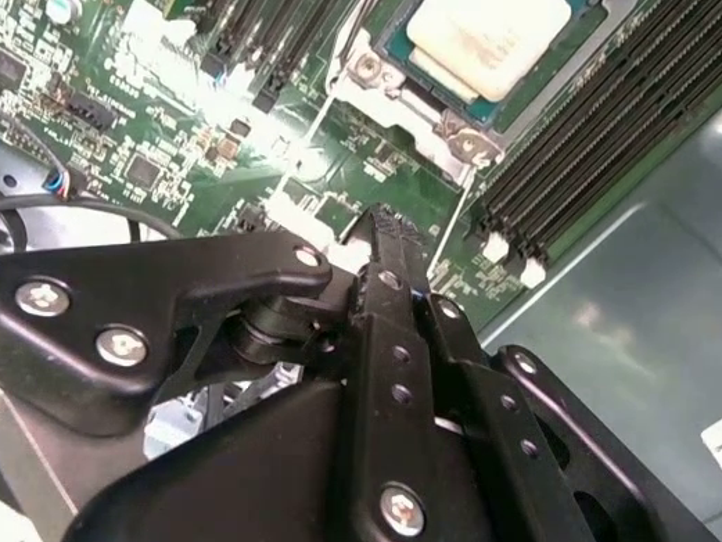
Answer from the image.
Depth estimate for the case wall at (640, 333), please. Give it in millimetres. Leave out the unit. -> 184
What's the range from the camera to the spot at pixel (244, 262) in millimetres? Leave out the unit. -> 101
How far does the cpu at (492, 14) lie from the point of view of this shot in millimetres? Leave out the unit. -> 179
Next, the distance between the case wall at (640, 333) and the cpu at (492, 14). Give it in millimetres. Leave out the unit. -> 116
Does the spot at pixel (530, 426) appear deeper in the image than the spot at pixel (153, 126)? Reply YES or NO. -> NO
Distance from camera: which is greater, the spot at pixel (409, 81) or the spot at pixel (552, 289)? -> spot at pixel (552, 289)
